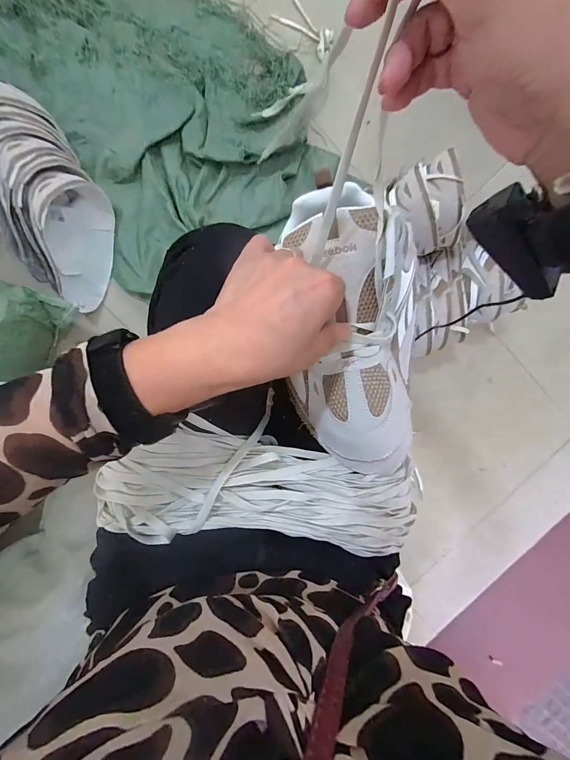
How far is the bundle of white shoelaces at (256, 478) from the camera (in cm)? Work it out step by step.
Opposite edges: (96, 478), (419, 497)
Actual span ≈ 32.0 cm
Span in pixels = √((419 - 96)² + (497 - 478)²) = 324 px
Focal length ≈ 330 px
Depth = focal length · actual span / span in pixels = 330 · 32.0 / 324 = 32.6 cm
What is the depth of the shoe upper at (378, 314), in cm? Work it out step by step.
Opposite edges: (345, 182), (364, 473)
Actual span ≈ 26.1 cm
Span in pixels = √((364 - 345)² + (473 - 182)²) = 292 px
Depth = focal length · actual span / span in pixels = 330 · 26.1 / 292 = 29.5 cm
